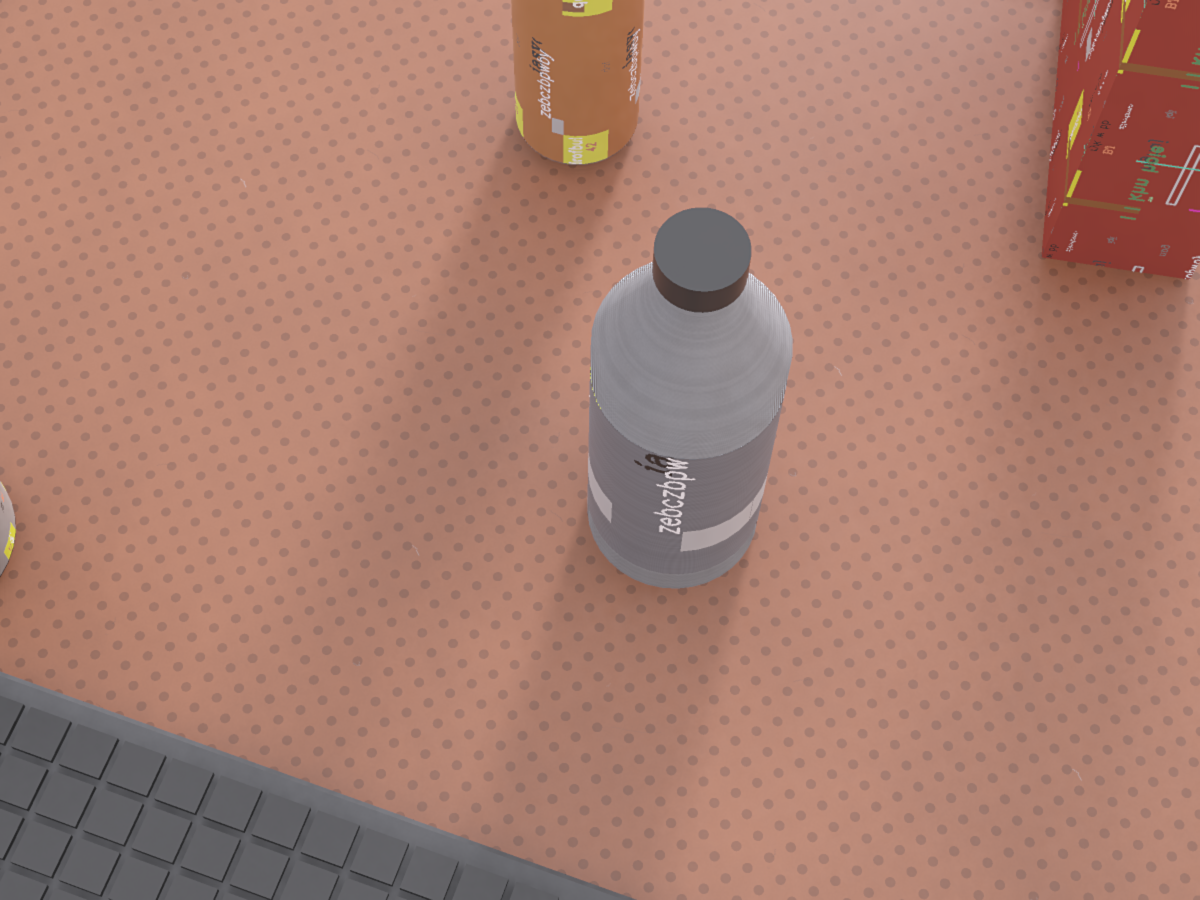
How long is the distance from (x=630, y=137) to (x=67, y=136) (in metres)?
0.243

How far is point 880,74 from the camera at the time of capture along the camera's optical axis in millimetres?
873

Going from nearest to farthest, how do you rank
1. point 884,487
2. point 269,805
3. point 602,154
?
point 269,805 < point 884,487 < point 602,154

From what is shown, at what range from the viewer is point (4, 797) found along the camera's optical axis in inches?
27.93

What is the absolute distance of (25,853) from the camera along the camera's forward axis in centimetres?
70.1

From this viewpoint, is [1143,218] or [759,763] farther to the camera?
[1143,218]

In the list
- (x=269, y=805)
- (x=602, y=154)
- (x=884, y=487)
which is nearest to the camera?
(x=269, y=805)

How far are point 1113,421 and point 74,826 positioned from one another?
0.432 metres

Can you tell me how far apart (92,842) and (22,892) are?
2.9 centimetres

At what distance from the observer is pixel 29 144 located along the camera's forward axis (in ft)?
2.791

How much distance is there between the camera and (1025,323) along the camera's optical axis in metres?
0.819

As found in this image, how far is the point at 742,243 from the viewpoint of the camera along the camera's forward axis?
605 mm

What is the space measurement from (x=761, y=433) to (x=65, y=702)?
27.7 cm

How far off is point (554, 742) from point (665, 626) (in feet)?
0.205

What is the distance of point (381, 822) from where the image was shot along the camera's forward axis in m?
0.711

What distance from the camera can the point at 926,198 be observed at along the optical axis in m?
0.845

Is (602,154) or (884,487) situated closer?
(884,487)

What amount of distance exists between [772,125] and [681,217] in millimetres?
266

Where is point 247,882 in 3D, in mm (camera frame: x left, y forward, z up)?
(124, 698, -153)

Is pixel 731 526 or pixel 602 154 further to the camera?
pixel 602 154

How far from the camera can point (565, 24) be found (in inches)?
29.89

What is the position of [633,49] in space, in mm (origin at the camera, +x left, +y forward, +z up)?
(-13, 792, 161)

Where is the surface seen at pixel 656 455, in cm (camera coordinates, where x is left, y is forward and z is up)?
(-1.9, 66.2, -0.2)
